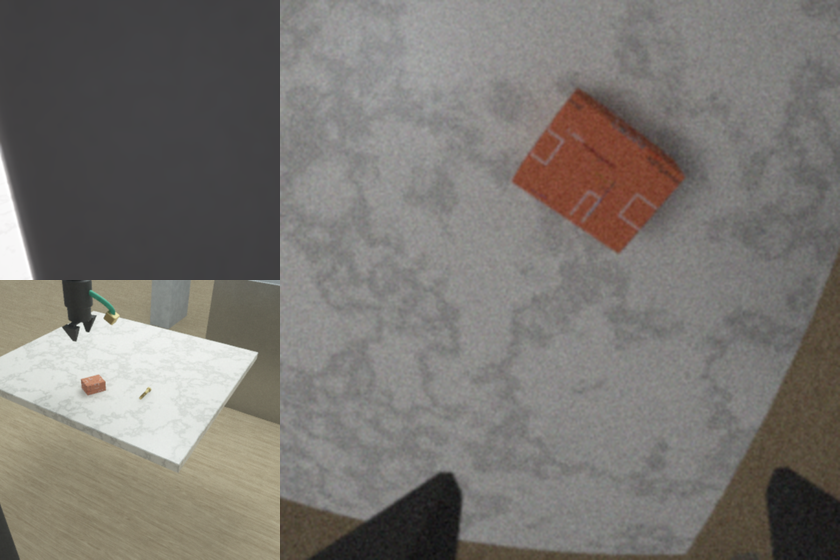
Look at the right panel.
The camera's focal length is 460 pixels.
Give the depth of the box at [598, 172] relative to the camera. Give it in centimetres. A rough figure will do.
19
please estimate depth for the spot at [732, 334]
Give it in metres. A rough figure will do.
0.27
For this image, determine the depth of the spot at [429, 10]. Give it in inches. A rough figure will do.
7
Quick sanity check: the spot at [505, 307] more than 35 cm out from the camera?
No
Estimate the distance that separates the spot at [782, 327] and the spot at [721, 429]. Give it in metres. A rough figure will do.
0.10
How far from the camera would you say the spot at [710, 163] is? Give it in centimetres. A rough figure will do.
22
